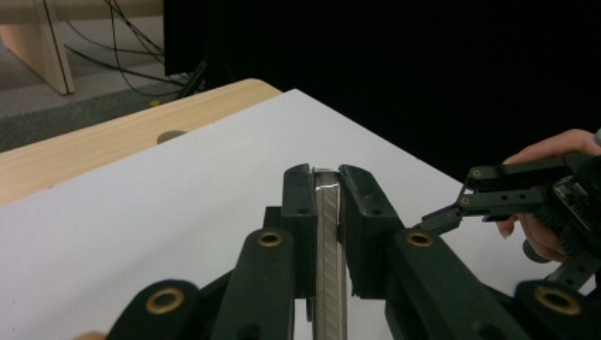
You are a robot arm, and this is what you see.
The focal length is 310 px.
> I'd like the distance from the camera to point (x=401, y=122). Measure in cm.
About 99.7 cm.
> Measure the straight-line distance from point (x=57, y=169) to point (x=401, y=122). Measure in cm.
Estimated: 90.5 cm.
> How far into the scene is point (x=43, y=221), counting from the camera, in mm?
Roughly 264 mm from the viewpoint.
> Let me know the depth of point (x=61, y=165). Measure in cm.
The camera is 33.9 cm from point (x=61, y=165).
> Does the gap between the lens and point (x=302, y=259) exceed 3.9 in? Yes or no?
No.
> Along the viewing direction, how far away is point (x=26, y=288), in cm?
About 22.4 cm from the camera.
